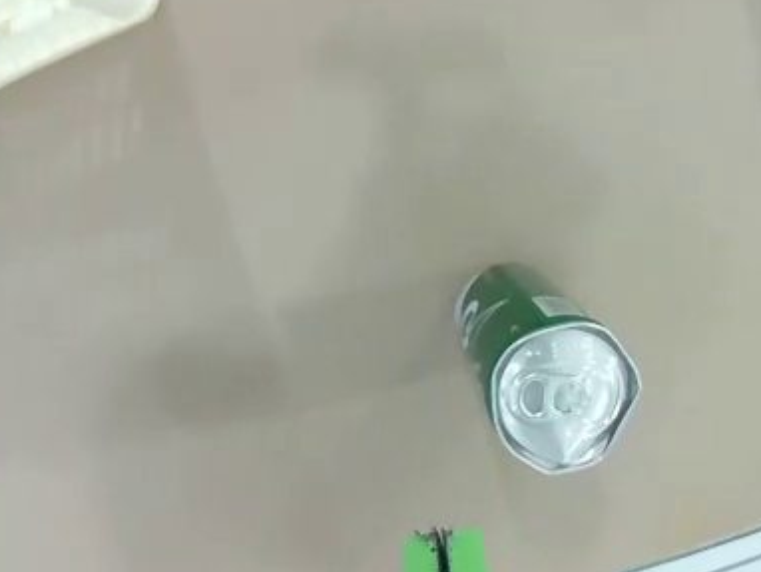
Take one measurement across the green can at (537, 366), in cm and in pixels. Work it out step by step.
True span: about 4.8 cm
Opposite edges: (492, 426), (581, 311)
Span in the image = sqrt((581 - 492)^2 + (426 - 311)^2) = 145 px
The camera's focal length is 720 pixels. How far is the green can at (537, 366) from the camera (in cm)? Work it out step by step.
Distance from the camera = focal length * true span / span in the image = 720 * 4.8 / 145 = 23.8 cm
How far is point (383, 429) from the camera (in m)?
0.37
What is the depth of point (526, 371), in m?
0.23
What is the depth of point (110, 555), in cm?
36.9
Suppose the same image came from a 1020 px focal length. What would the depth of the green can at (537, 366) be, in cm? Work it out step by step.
Distance from the camera = focal length * true span / span in the image = 1020 * 4.8 / 145 = 33.8 cm
